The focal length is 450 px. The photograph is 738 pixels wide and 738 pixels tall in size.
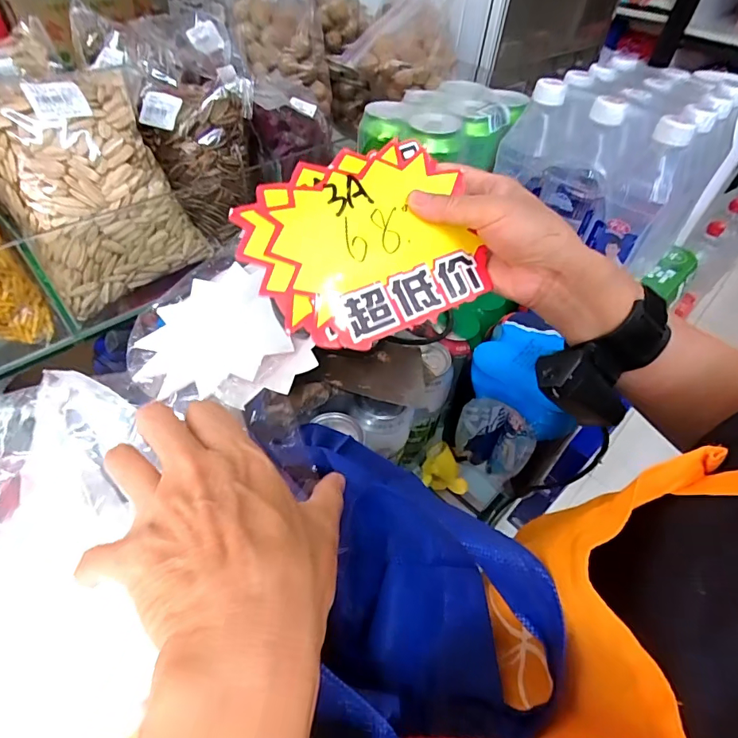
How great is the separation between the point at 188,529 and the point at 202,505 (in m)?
0.01

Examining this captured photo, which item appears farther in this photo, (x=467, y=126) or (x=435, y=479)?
(x=435, y=479)

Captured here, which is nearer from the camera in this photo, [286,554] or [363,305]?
[286,554]

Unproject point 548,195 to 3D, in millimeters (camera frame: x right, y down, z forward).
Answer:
(187, -182, 469)

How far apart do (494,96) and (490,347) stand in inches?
11.34

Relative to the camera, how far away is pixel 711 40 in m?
1.39

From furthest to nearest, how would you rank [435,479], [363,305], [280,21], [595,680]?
[280,21] > [435,479] > [363,305] > [595,680]

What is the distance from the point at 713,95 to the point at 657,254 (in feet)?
0.57

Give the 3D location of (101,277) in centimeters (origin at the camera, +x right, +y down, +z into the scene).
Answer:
(-23.9, -8.2, 40.2)

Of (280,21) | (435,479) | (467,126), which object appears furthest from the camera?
(280,21)

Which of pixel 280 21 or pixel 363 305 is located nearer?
pixel 363 305

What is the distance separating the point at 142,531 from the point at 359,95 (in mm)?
685

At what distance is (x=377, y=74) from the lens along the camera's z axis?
22.87 inches

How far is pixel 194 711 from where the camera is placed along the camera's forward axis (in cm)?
13.2

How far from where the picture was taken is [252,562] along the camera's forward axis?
0.17 m

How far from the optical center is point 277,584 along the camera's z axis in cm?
16.3

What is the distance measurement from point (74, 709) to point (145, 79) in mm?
518

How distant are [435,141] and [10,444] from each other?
16.27 inches

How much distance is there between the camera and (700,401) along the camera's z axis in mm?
314

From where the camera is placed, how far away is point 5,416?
9.68 inches

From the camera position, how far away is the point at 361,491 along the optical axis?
0.28 meters

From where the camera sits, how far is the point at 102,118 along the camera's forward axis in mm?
363

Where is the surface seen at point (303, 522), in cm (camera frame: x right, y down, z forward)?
(-2.9, 6.9, 20.0)
